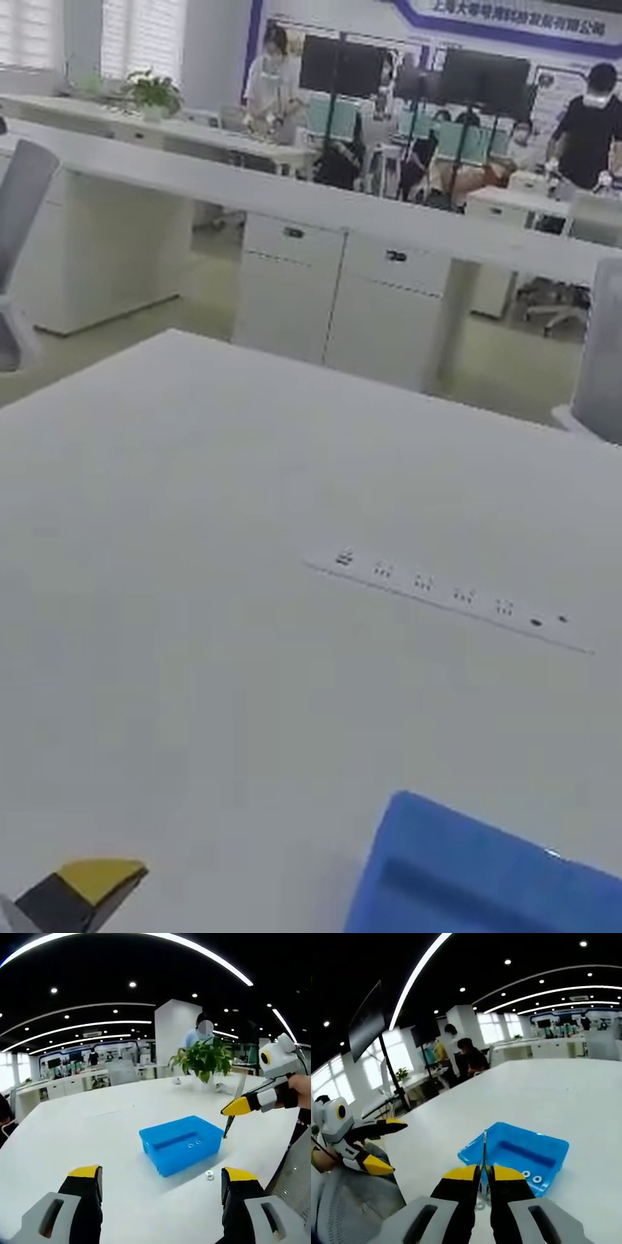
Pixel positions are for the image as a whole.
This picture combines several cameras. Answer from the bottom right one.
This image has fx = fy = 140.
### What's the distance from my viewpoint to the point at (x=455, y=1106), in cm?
60.6 centimeters

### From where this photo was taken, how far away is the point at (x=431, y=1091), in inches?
109.4 inches

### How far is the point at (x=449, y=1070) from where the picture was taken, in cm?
264.8 centimeters

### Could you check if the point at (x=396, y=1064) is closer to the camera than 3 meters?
no

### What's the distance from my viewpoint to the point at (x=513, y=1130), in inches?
10.0 inches

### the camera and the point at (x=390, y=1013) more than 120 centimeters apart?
yes

